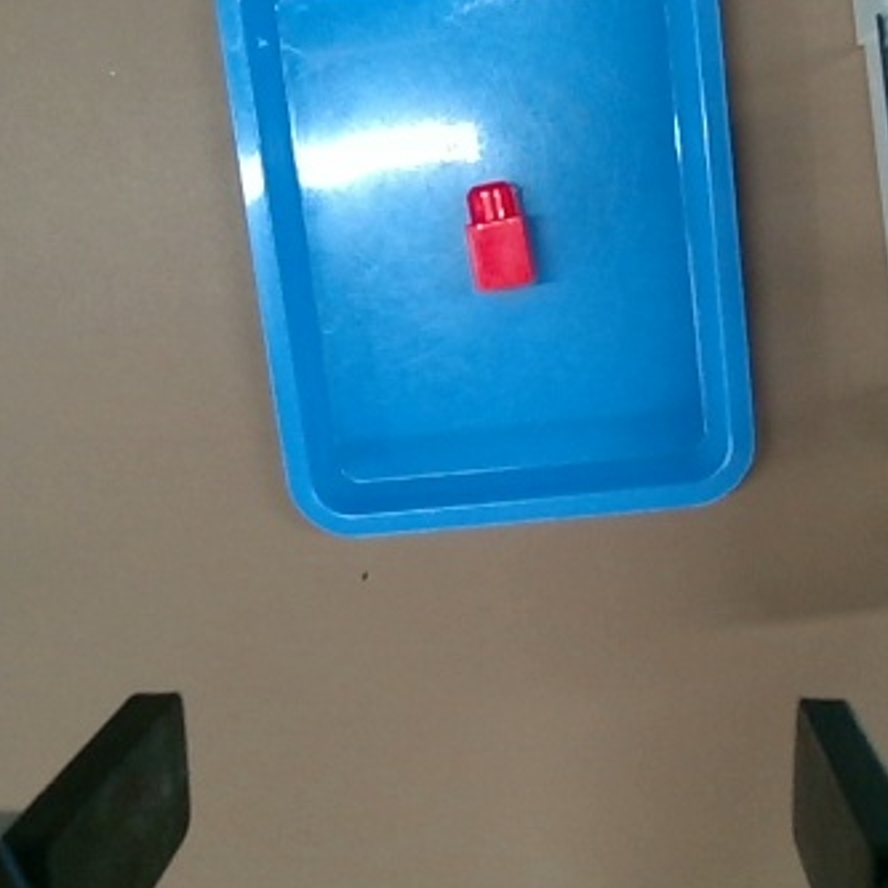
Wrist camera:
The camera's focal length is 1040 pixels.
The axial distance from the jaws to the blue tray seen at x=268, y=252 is 16.3 inches.
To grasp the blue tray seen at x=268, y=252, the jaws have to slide left.
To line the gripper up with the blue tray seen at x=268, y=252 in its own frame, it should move 5.8 inches left and 3.6 inches up.
